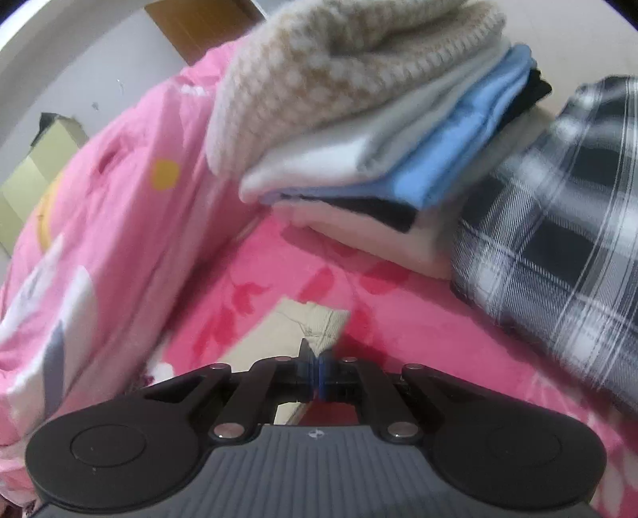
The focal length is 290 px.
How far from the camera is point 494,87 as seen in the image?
14.1cm

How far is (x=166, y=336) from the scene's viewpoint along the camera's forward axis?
40.5 cm

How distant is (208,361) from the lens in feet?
1.02

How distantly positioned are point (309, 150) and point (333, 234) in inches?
6.59

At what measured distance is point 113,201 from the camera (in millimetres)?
355

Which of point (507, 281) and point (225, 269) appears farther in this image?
point (225, 269)

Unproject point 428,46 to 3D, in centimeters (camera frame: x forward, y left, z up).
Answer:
(12.4, -6.4, 12.8)

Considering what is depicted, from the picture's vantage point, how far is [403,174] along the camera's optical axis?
0.13 meters

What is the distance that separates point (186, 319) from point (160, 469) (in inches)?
15.88

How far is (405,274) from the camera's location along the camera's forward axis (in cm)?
23.7

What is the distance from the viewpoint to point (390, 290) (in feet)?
0.77

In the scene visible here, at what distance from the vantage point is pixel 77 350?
29.8 centimetres

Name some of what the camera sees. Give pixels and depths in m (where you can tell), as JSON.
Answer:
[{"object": "beige trouser leg", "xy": [307, 323]}, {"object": "plaid garment", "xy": [558, 219], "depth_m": 0.096}]

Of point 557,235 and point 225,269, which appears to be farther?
point 225,269

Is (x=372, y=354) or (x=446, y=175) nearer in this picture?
(x=446, y=175)

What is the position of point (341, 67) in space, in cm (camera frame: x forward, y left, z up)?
(11.0, -1.1, 9.0)

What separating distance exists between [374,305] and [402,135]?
139mm
